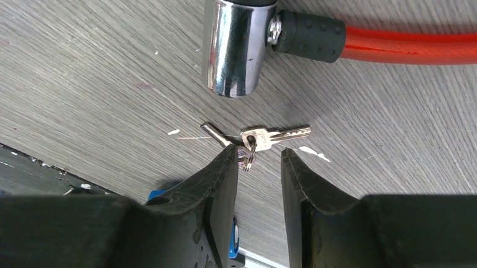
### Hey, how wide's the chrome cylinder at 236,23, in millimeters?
23 mm

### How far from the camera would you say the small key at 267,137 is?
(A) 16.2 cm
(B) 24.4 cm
(A) 16.2 cm

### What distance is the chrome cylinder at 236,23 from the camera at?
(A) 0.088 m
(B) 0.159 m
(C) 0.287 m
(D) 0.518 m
(A) 0.088 m

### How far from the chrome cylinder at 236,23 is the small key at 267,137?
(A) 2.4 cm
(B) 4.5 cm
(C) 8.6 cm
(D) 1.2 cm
(C) 8.6 cm

